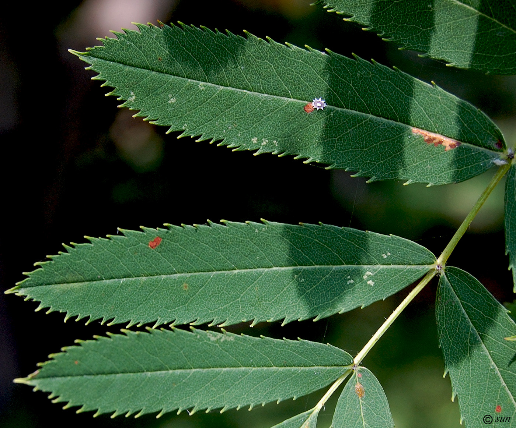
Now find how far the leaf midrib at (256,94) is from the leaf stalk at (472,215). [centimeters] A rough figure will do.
3 centimeters
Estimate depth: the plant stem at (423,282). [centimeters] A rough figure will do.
7 centimeters
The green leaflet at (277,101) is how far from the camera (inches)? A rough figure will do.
3 inches
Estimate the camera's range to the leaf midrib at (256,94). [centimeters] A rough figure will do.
7 centimeters
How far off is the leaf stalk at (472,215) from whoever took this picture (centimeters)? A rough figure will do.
7 centimeters
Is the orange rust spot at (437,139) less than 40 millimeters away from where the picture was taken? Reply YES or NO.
NO
